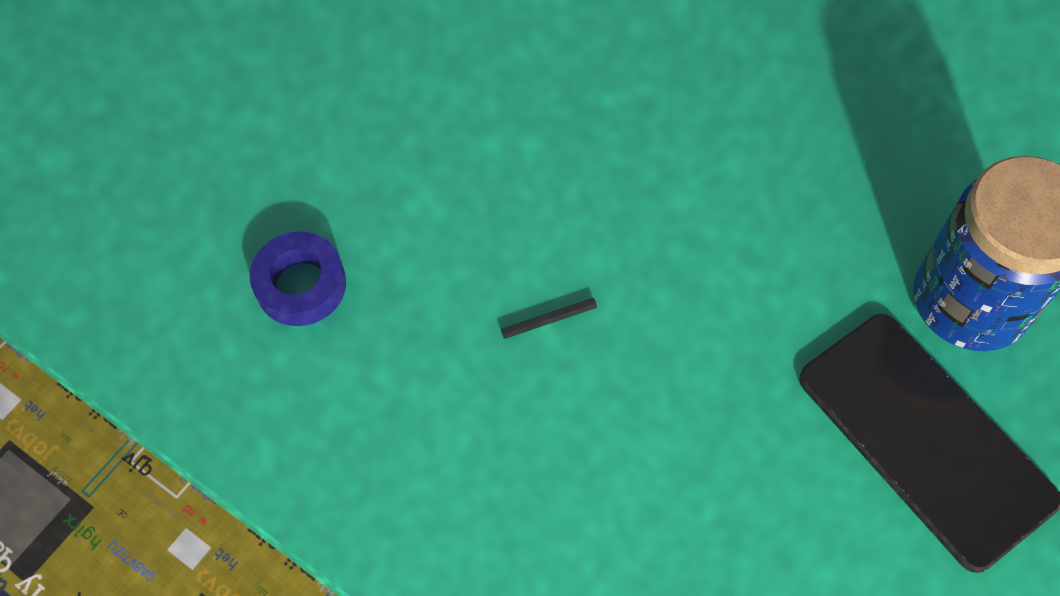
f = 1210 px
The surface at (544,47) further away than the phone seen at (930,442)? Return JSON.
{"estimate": true}

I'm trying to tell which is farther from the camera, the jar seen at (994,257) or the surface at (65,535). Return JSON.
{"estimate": "surface at (65,535)"}

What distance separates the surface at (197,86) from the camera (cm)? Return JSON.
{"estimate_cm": 85}

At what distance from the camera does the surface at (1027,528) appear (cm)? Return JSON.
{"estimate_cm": 69}

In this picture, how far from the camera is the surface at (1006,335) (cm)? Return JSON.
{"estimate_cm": 72}

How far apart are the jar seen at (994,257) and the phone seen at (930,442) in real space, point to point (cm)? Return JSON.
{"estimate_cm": 12}

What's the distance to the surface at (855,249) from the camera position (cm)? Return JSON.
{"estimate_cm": 78}

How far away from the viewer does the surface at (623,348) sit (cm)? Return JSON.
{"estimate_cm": 75}

